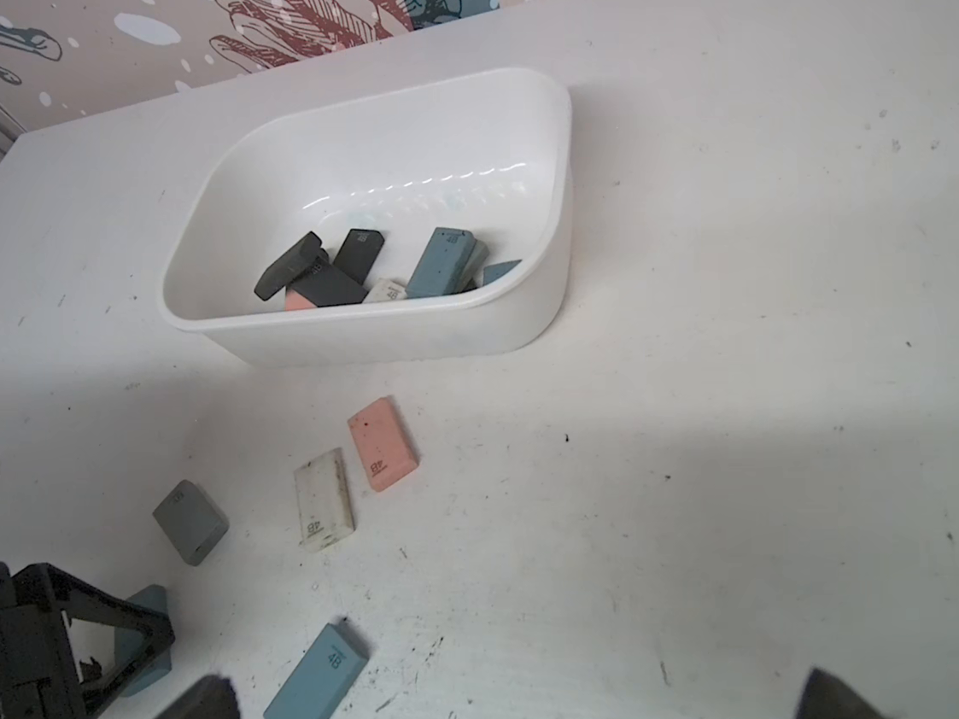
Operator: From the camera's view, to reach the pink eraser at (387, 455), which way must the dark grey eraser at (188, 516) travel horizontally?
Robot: right
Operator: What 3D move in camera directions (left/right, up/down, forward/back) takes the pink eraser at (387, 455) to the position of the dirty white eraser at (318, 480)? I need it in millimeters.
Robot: left: 38 millimeters, down: 13 millimeters and forward: 5 millimeters
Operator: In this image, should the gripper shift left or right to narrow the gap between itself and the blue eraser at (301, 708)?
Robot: left
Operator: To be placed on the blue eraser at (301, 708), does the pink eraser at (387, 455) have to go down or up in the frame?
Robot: down
